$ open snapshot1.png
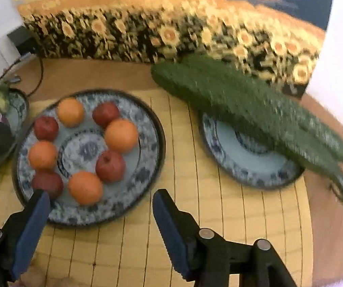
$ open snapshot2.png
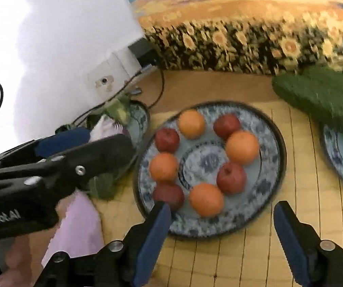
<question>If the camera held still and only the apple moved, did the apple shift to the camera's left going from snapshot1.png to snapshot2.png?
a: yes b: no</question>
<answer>b</answer>
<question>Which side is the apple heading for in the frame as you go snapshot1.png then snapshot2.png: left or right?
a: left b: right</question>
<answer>b</answer>
